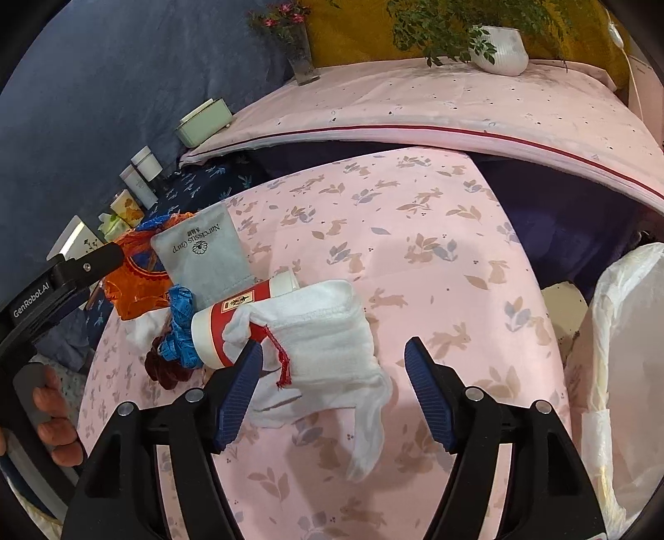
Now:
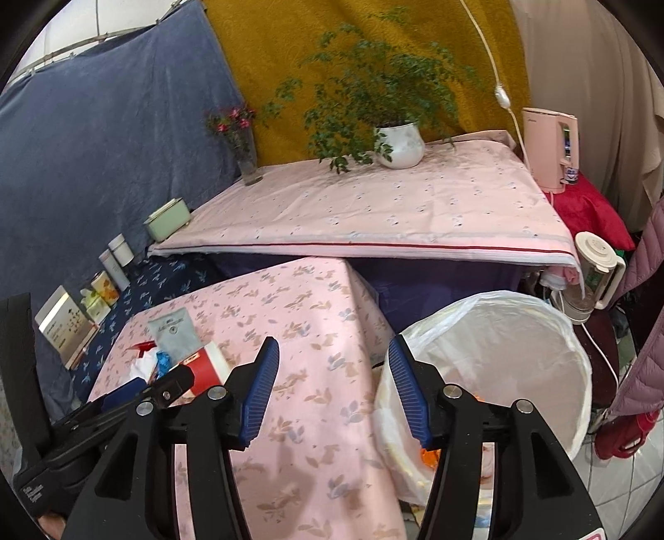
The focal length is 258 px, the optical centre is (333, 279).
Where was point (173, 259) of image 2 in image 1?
[210, 165]
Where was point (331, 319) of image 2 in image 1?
[489, 236]
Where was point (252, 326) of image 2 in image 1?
[342, 238]
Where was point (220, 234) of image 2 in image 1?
[274, 123]
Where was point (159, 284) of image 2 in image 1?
[191, 194]
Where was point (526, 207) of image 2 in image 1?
[654, 156]
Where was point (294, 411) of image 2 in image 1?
hidden
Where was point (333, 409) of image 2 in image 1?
hidden
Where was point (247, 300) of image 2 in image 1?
[325, 198]
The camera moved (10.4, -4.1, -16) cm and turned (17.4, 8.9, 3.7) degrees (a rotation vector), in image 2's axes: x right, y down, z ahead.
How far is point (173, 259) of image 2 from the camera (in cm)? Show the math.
Same point in image 1: (210, 165)
Lens distortion: too large to triangulate
Depth ~ 87.8 cm
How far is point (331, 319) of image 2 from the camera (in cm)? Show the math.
Same point in image 1: (489, 236)
Lens distortion: too large to triangulate
Depth ~ 37.0 cm
